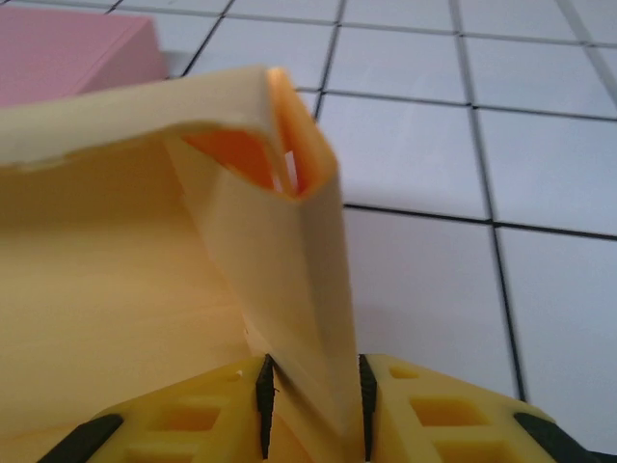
Along the tool axis, the pink box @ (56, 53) sits beyond the tool tip by 16.0 cm.
Looking through the wrist camera, the vertical separation between the gripper's forward line and the pink box is 6.9 cm up.
To be in line with the pink box, the fingertips should slide 14.0 cm to the left.
